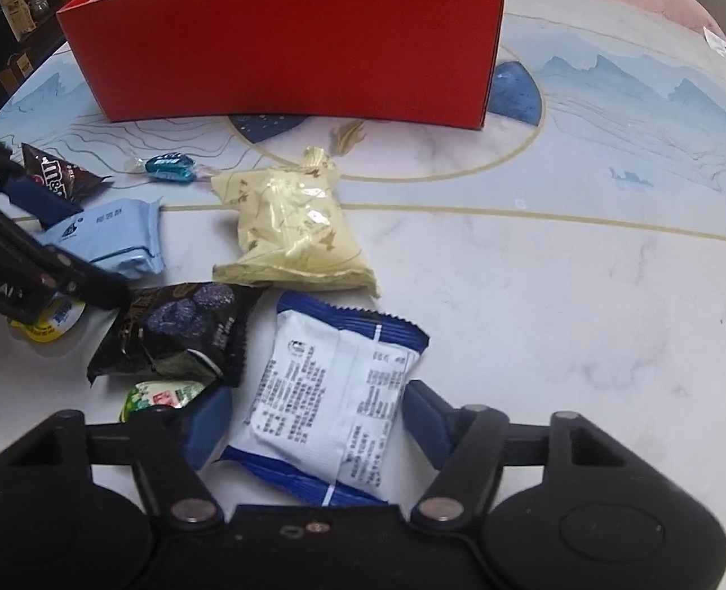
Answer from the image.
The photo places pixel (37, 18) at a depth of 156.8 centimeters.
From the lens, pixel (217, 34) is about 20.2 centimeters away.
Along the viewing axis, pixel (209, 174) lies beyond pixel (196, 494) by 17.6 centimeters.
The range from the camera to pixel (538, 273) is 20.1 centimeters.
From the look of it, pixel (78, 286) is 15.1 centimeters from the camera.
The distance separating pixel (577, 161) and pixel (196, 494) is roughly 27.8 centimeters.
The camera sees pixel (577, 161) at a depth of 24.3 centimeters.
